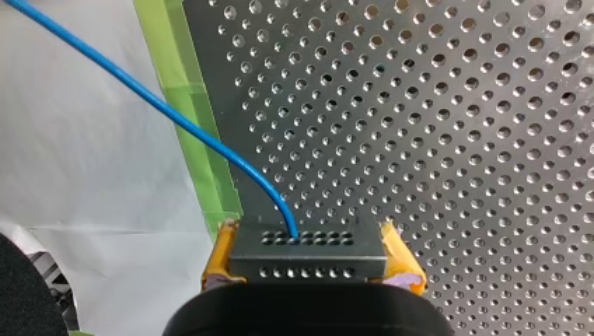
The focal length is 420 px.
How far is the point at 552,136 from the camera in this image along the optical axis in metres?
0.30

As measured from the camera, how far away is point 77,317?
0.60 meters

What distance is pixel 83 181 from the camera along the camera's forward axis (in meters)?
0.46

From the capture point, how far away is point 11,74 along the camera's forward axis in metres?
0.39

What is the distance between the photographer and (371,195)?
362 mm

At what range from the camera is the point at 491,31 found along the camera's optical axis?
0.906ft

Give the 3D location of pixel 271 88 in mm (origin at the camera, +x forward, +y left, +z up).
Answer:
(333, 22, 72)

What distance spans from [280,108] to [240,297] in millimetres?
268

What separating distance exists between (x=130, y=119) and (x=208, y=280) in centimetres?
31.4

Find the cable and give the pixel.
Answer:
(189, 126)

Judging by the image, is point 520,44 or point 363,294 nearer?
point 363,294

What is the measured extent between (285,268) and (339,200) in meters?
0.27

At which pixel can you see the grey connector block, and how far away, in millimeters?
(308,259), 108 millimeters

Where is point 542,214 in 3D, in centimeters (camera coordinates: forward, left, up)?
(33.4, -19.2, -2.8)

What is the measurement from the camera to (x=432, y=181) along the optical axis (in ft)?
1.12

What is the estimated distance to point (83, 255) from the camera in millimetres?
531

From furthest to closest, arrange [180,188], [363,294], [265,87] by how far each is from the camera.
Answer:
[180,188] > [265,87] > [363,294]

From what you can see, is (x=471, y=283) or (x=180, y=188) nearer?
(x=471, y=283)

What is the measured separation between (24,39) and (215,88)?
180 mm
